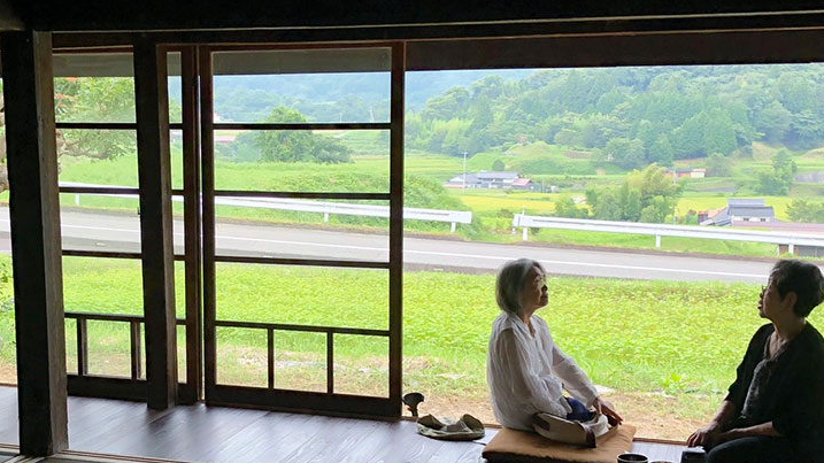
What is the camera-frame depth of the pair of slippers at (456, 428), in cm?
618.0
